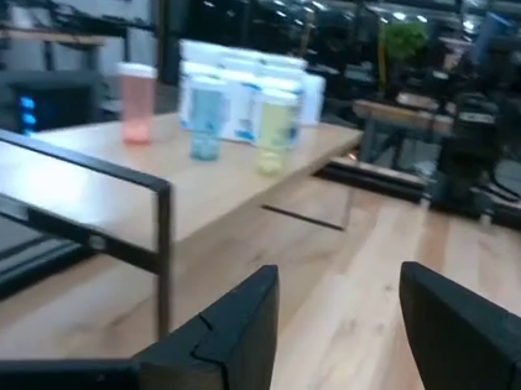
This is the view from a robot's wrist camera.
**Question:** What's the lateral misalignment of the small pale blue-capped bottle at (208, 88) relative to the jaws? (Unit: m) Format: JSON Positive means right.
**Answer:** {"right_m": -0.081}

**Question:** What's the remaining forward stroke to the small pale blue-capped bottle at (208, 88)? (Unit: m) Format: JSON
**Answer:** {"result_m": 0.218}

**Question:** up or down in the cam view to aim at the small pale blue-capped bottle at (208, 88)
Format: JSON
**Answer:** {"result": "up"}

